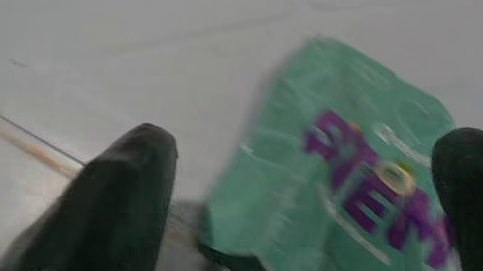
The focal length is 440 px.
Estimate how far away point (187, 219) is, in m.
0.115
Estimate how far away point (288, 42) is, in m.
0.163
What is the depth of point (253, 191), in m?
0.117
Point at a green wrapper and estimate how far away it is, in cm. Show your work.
Pixel: (353, 193)
Endpoints: (235, 149), (449, 265)
Apparent size = sqrt((449 - 235)**2 + (265 - 149)**2) = 243 px
True size ~ 6.6 cm
Distance from the camera = focal length * true size / apparent size = 440 * 6.6 / 243 = 12.0 cm
